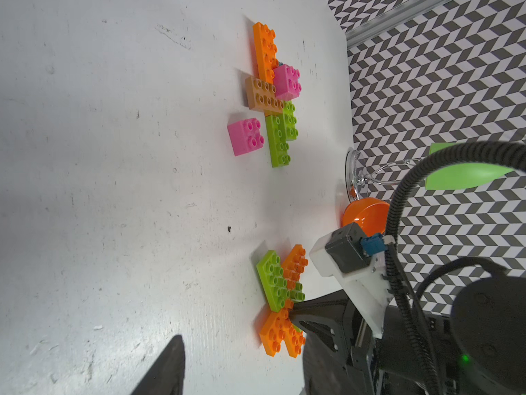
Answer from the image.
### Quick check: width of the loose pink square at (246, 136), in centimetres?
3.7 centimetres

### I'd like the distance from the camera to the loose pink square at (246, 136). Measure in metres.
0.249 metres

